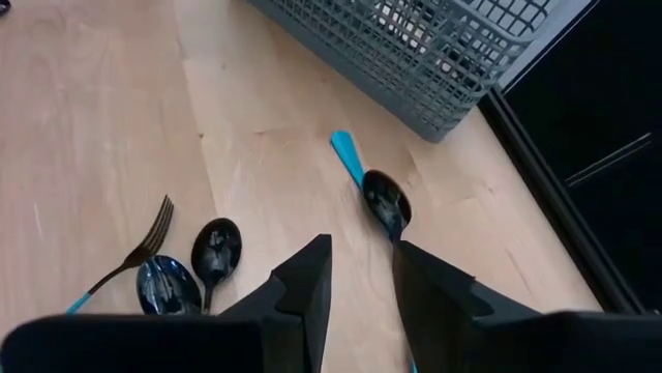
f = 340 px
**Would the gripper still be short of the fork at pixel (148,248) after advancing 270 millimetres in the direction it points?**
No

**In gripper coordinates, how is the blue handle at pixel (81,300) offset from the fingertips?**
176 millimetres left, 89 millimetres down, 82 millimetres forward

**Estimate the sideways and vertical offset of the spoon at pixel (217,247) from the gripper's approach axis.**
95 millimetres left, 69 millimetres down

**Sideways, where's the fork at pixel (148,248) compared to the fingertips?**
144 millimetres left

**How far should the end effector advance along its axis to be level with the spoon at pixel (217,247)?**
117 millimetres

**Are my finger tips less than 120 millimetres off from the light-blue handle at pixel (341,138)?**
No

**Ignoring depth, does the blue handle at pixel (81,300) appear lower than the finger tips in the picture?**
Yes

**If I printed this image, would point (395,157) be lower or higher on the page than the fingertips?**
Higher

